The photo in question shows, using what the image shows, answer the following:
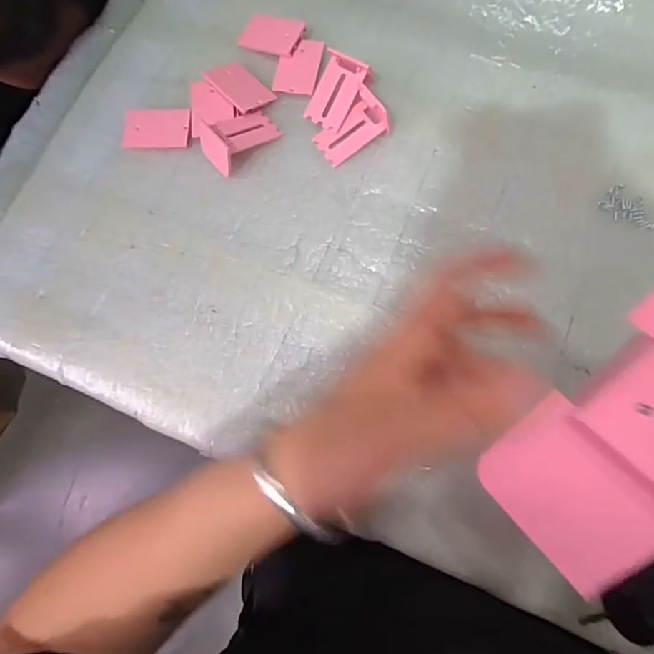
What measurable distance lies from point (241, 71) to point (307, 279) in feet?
0.660

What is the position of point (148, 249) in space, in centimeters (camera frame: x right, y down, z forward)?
(-14.2, -6.4, 35.3)

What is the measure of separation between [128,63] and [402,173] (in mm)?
281

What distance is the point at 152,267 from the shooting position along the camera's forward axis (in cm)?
34.9

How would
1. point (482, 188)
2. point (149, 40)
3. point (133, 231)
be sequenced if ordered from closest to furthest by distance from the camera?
point (482, 188) < point (133, 231) < point (149, 40)

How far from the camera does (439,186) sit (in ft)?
1.079

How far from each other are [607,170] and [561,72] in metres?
0.098

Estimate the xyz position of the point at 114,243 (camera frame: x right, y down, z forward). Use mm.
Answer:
(-170, -70, 356)

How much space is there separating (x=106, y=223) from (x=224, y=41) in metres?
0.199

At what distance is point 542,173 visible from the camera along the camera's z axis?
319 millimetres

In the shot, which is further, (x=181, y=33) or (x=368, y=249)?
(x=181, y=33)

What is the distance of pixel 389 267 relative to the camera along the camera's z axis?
12.76 inches

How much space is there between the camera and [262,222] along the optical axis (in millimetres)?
342

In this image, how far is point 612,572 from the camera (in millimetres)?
179

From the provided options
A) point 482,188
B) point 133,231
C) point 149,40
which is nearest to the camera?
point 482,188

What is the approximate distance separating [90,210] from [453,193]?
0.974 ft

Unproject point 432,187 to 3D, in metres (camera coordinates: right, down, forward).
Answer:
(0.085, -0.114, 0.330)

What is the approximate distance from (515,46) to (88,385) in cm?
44.9

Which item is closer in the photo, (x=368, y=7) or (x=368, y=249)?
(x=368, y=249)

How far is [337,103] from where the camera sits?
341 mm

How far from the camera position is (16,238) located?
14.48 inches

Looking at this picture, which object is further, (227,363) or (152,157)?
(152,157)

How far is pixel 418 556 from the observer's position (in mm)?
294
